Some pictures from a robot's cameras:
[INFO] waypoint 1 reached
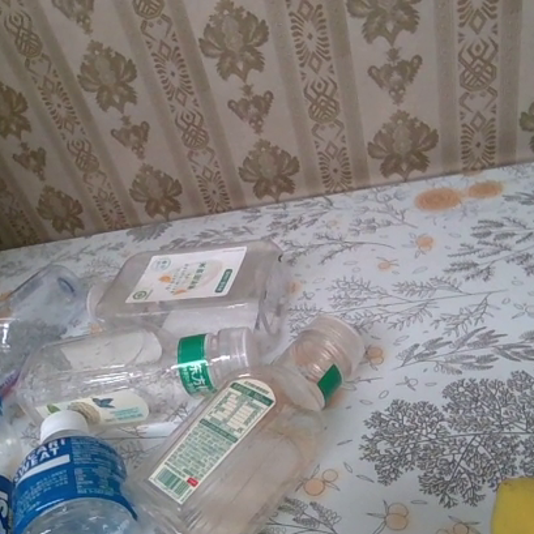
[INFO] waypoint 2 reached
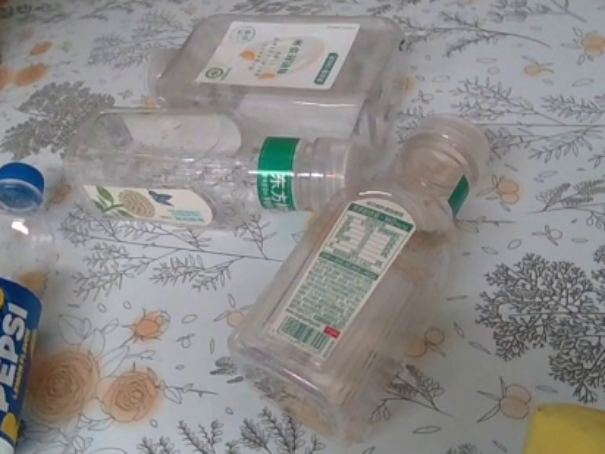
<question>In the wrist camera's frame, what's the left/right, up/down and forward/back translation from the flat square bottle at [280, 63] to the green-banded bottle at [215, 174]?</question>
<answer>1 inch left, 3 inches down and 1 inch back</answer>
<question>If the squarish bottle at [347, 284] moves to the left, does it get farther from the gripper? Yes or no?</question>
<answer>no</answer>
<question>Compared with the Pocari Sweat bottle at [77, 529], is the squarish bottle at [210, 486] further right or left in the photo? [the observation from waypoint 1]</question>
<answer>right</answer>
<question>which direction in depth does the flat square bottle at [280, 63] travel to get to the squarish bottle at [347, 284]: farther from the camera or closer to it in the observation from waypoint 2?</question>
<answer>closer</answer>
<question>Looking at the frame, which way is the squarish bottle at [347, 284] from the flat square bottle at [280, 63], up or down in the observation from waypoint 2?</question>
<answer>down</answer>
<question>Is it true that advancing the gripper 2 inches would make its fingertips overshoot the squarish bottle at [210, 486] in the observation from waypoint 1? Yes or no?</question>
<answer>no</answer>
